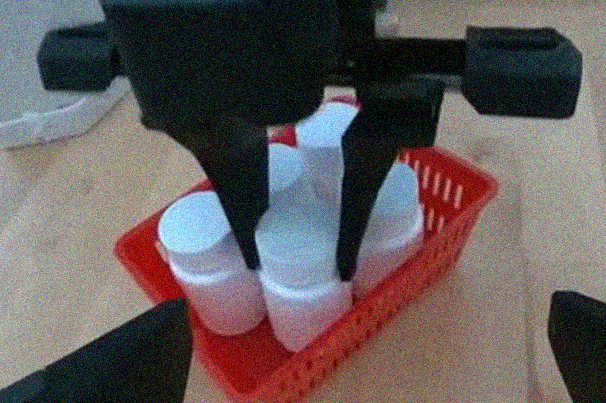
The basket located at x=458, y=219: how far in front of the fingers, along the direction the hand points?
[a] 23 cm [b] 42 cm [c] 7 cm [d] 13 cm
d

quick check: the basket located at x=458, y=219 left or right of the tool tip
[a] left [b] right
b

